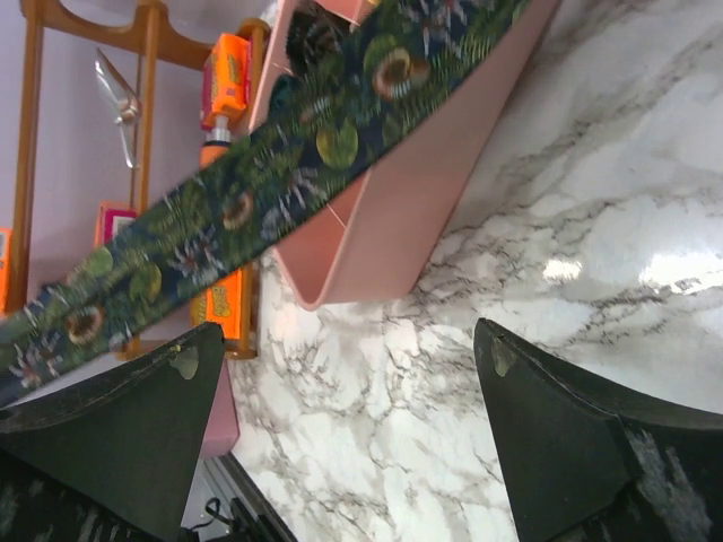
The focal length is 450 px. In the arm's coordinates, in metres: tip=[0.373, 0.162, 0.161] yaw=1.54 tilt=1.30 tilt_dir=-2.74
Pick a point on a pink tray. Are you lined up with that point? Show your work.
Pink tray: at (365, 248)
Where the gripper would land if lowered vertically: (590, 339)
Gap right in the picture ≈ -0.104 m
Gap up in the picture ≈ 0.062 m
Picture right, in the arm's axes = (cos(yaw), sin(yaw)) = (cos(1.54), sin(1.54)) = (0.031, 1.000)
Picture up, in the arm's axes = (-sin(yaw), cos(yaw)) = (-1.000, 0.031)
Move = gap right × picture right + gap up × picture up = -0.104 × (0.031, 1.000) + 0.062 × (-1.000, 0.031) = (-0.065, -0.102) m
Goal = tip + move = (0.373, 0.162) + (-0.065, -0.102) = (0.308, 0.060) m
Length of the move = √((-0.065)² + (-0.102)²) = 0.121 m
Lined up (within 0.02 m)? 0.121 ≥ 0.02, so no
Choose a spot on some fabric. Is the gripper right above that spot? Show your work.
Fabric: at (369, 93)
Where the gripper would land if lowered vertically: (590, 339)
Gap right in the picture ≈ -0.003 m
Gap up in the picture ≈ 0.096 m
Picture right, in the arm's axes = (cos(yaw), sin(yaw)) = (cos(1.54), sin(1.54)) = (0.031, 1.000)
Picture up, in the arm's axes = (-sin(yaw), cos(yaw)) = (-1.000, 0.031)
Move = gap right × picture right + gap up × picture up = -0.003 × (0.031, 1.000) + 0.096 × (-1.000, 0.031) = (-0.096, 0.000) m
Goal = tip + move = (0.373, 0.162) + (-0.096, 0.000) = (0.277, 0.162) m
Length of the move = √((-0.096)² + 0.000²) = 0.096 m
Lined up (within 0.02 m)? 0.096 ≥ 0.02, so no
